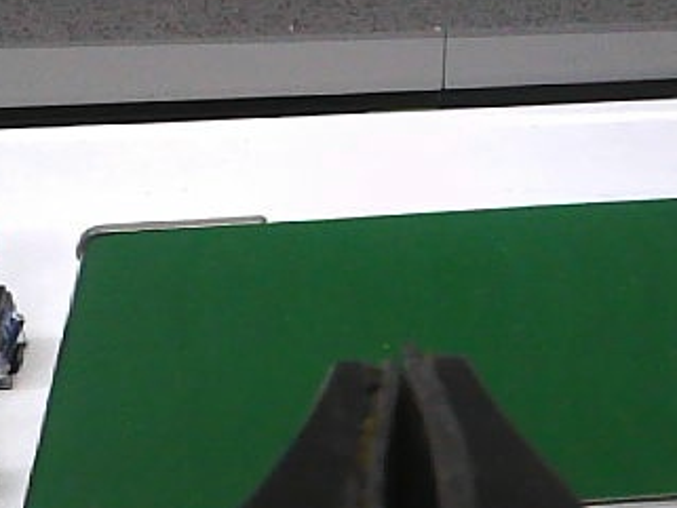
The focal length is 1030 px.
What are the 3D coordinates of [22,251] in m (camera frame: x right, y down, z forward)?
(-0.162, -0.002, 0.543)

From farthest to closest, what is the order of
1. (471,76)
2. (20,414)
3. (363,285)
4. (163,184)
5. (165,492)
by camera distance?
(471,76) → (163,184) → (20,414) → (363,285) → (165,492)

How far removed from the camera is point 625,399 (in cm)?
36.6

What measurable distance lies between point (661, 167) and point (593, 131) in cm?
4.8

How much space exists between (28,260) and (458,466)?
47.8 centimetres

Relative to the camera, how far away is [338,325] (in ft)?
1.315

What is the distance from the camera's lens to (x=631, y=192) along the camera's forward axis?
56.1cm

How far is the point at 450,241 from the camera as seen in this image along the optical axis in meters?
0.434

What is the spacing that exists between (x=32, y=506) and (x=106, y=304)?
0.301 feet

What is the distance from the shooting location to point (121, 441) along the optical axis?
0.364m

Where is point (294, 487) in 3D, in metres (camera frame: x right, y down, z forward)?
(-0.004, 0.019, 0.088)

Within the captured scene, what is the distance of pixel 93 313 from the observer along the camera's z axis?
0.411 m

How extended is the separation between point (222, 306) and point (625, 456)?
6.37 inches

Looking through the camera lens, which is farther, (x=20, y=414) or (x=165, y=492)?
(x=20, y=414)

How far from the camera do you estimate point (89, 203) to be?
57.2 cm

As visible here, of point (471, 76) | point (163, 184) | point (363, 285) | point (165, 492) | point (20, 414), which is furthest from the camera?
point (471, 76)

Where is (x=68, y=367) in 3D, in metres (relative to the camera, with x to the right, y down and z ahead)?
(-0.099, 0.041, 0.391)

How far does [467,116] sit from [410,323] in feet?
0.827

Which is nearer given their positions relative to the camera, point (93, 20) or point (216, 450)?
point (216, 450)

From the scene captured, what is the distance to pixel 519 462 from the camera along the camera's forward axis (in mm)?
91

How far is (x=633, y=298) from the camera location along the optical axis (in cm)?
40.3

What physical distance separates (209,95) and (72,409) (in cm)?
29.2

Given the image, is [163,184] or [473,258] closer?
[473,258]
